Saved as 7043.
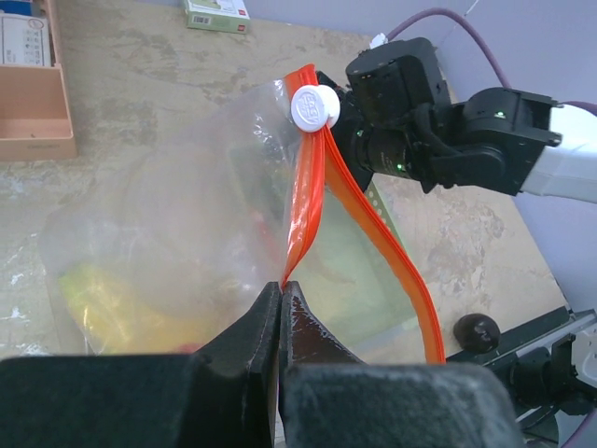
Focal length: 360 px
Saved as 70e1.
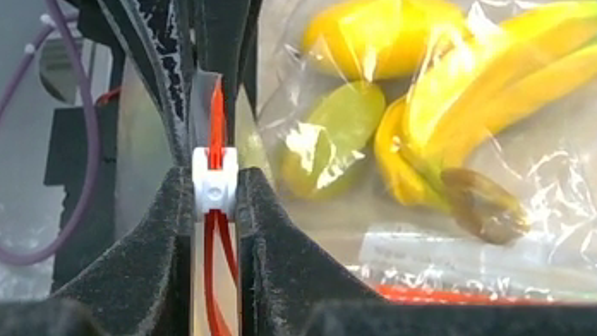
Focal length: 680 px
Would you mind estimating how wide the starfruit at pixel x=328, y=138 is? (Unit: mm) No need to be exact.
48 mm
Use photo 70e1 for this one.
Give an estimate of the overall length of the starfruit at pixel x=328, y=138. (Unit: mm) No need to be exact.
89 mm
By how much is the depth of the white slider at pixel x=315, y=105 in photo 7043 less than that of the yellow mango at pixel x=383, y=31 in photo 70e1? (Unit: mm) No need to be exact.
313 mm
